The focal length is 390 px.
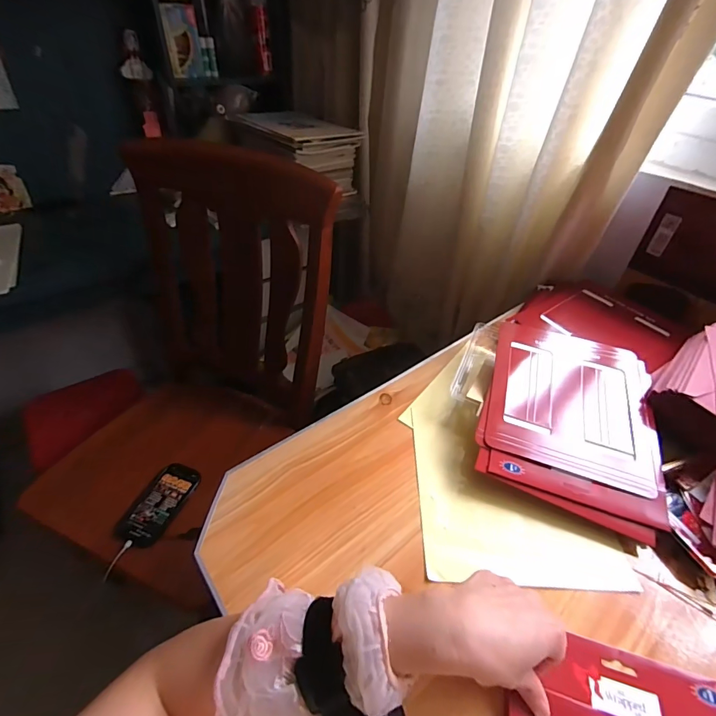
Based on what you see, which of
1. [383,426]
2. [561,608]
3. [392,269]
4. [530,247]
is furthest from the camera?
[392,269]

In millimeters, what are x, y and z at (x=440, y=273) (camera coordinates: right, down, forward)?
(234, -240, 1114)

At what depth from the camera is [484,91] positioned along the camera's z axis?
75.8 cm

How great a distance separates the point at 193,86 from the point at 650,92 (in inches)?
38.31

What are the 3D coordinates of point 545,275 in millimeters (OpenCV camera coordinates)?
(370, -163, 777)

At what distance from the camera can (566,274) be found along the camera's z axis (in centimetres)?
76.4

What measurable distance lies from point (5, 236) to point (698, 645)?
1266 mm

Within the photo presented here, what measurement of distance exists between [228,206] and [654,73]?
27.14 inches

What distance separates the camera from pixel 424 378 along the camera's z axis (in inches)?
23.11

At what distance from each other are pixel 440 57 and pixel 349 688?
1005 millimetres

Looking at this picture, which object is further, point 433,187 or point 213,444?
point 433,187

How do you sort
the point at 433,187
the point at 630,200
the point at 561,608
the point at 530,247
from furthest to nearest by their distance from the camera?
the point at 433,187 → the point at 530,247 → the point at 630,200 → the point at 561,608

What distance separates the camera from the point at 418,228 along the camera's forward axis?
1067mm

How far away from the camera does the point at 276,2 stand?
102.1 cm

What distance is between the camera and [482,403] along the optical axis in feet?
1.666

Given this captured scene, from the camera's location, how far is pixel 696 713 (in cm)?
32.5

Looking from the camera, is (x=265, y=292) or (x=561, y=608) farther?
(x=265, y=292)

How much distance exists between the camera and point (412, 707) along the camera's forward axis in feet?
1.047

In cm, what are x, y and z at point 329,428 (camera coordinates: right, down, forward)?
(-3.7, 9.3, 51.5)

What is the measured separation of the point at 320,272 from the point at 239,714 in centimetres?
58.5

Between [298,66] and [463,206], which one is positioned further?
[298,66]

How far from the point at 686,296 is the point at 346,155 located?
31.41 inches

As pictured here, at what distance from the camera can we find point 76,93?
972mm
